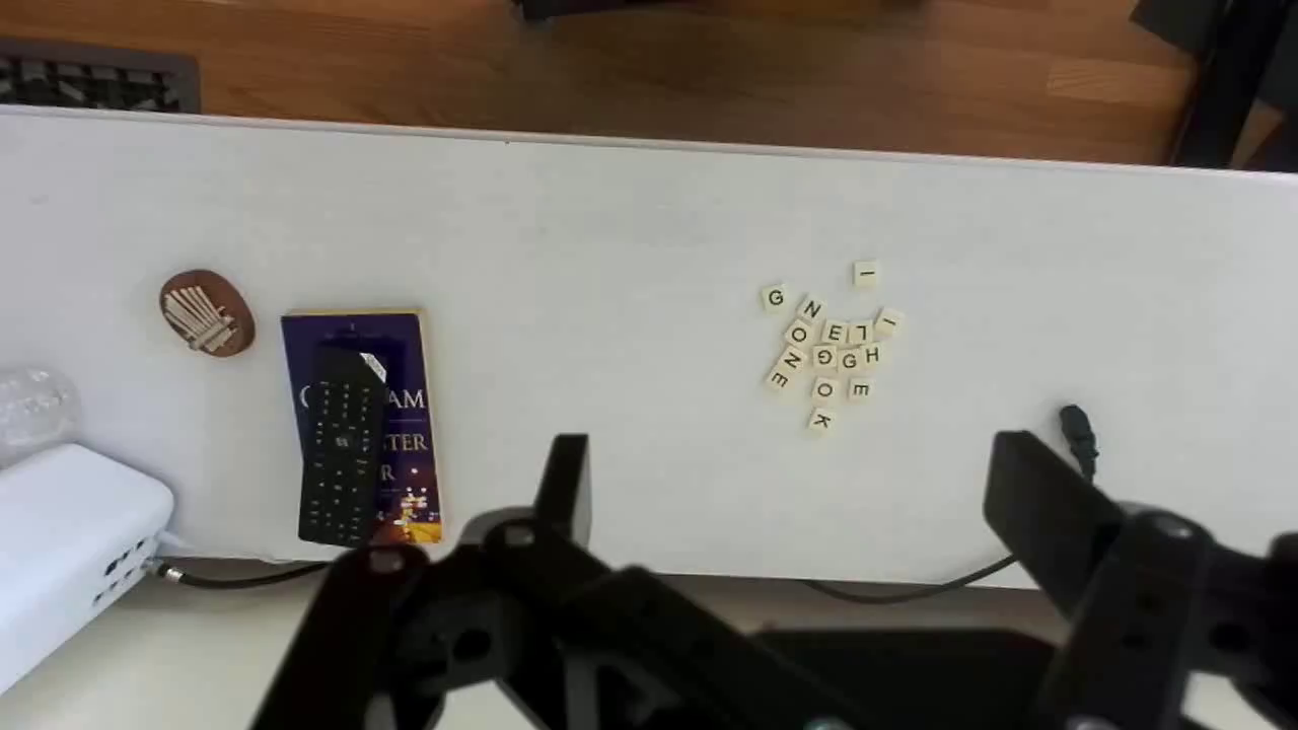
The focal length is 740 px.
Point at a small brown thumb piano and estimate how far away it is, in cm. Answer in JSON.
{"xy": [208, 312], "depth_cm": 58.8}
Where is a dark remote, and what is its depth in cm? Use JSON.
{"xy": [341, 445], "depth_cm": 56.9}
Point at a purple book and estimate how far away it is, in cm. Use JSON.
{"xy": [407, 365], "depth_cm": 57.1}
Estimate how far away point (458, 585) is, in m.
0.11
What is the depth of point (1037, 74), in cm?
113.5
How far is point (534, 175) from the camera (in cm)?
56.0
